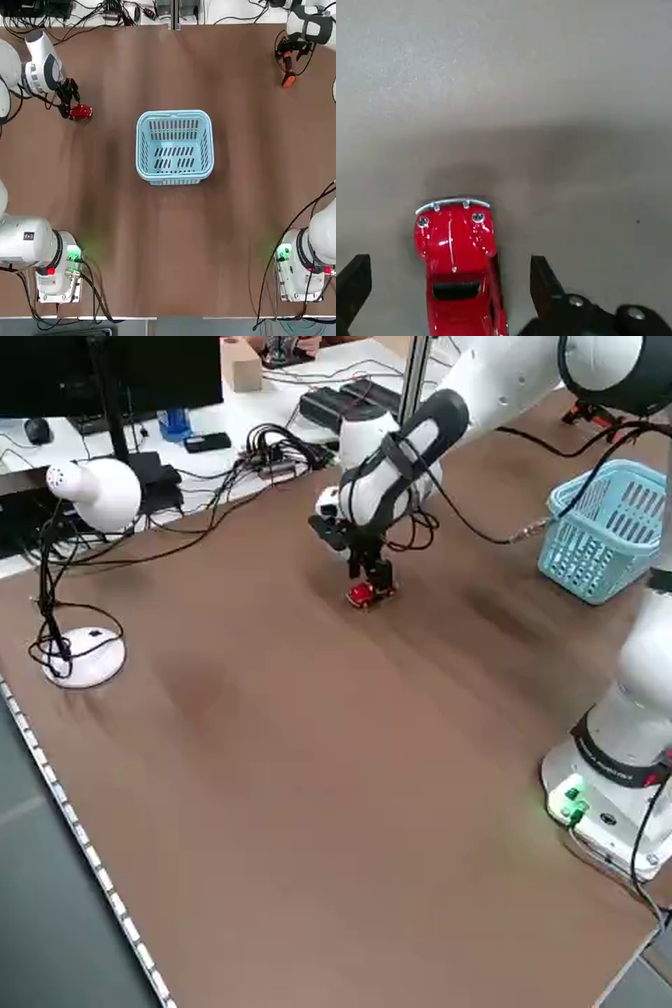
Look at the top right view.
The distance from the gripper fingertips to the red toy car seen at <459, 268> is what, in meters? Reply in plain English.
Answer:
Distance from the claw tips to the red toy car seen at <459, 268> is estimated at 0.013 meters.
